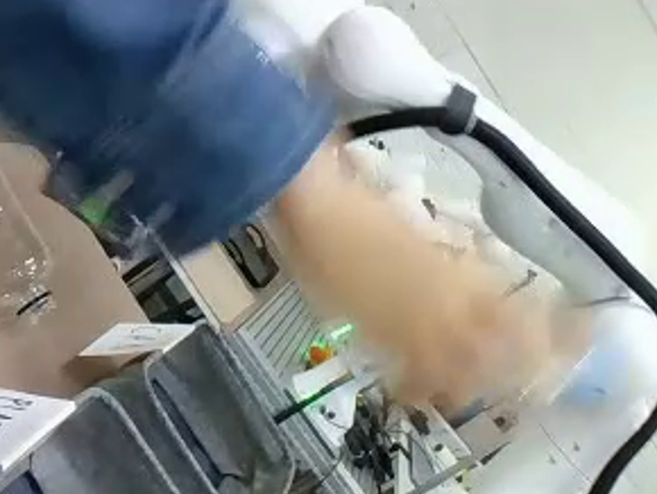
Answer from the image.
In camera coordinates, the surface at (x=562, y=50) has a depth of 3469 mm.
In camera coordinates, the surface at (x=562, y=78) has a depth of 3477 mm.
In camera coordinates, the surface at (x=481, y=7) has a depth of 3488 mm.
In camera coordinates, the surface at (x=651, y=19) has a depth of 3401 mm.
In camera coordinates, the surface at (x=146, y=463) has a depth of 751 mm.
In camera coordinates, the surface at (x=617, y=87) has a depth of 3450 mm.
